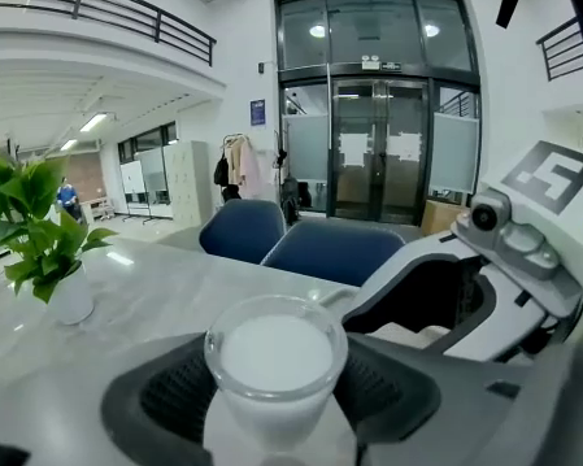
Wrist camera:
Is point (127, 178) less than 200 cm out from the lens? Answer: nope
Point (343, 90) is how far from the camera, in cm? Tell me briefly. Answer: The estimated depth of point (343, 90) from the camera is 294.3 cm.
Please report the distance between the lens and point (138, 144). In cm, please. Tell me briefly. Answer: The z-distance from the camera to point (138, 144) is 455.5 cm.
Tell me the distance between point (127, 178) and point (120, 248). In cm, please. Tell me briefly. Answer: Measured point to point, point (127, 178) and point (120, 248) are 585.9 cm apart.
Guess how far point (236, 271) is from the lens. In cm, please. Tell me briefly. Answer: Along the camera's viewing axis, point (236, 271) is 44.0 cm out.
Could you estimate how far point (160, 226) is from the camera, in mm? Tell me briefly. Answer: The distance between the lens and point (160, 226) is 4076 mm.
